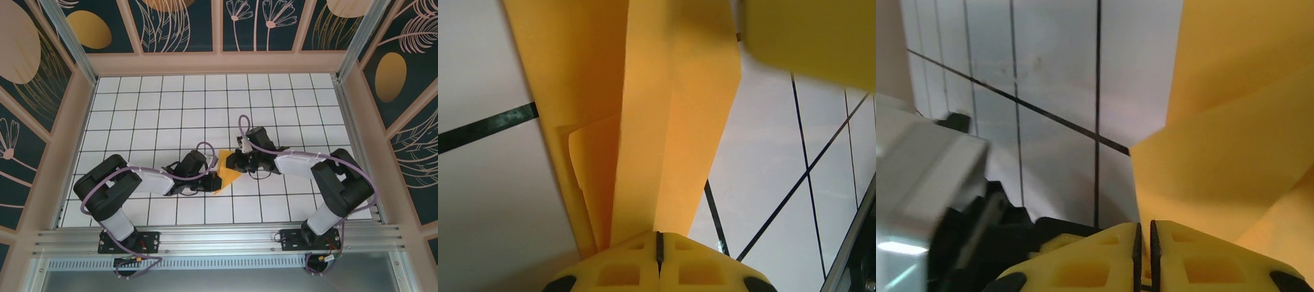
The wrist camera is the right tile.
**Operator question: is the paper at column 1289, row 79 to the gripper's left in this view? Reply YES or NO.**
NO

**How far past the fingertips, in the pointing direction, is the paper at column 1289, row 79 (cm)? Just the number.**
2.0

